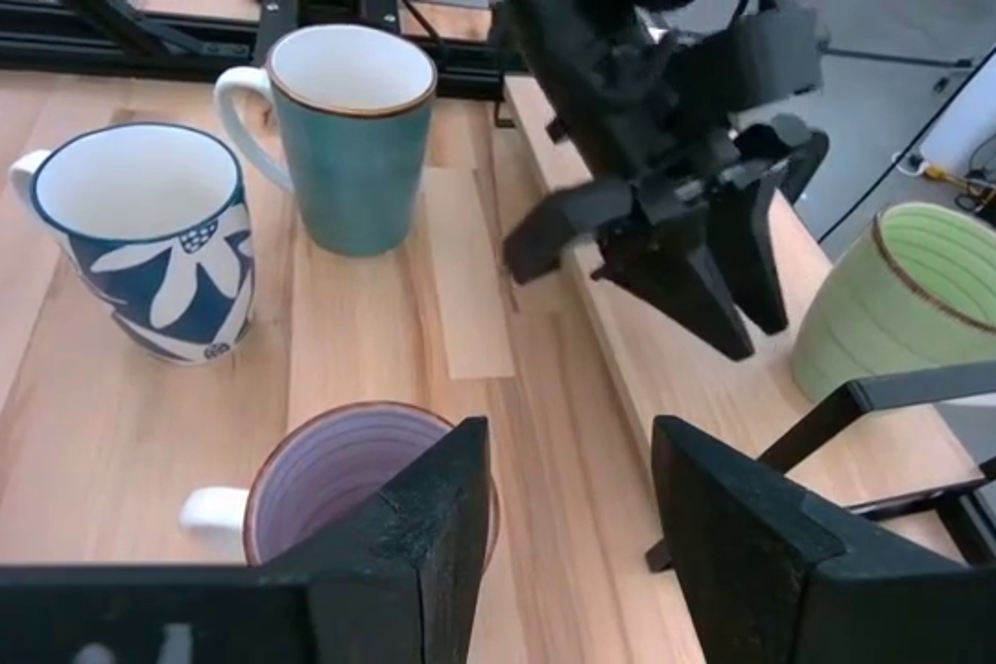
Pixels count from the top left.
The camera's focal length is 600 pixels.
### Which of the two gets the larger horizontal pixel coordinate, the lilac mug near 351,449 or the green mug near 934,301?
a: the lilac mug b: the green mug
b: the green mug

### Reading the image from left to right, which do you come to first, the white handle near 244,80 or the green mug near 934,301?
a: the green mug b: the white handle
b: the white handle

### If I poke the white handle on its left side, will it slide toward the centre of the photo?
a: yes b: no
a: yes

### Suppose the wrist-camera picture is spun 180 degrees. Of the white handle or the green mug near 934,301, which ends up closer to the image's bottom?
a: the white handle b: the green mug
a: the white handle

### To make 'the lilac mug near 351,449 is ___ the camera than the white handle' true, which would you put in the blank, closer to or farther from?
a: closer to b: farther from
a: closer to

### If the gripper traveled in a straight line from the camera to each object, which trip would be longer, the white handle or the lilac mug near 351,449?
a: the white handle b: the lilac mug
a: the white handle

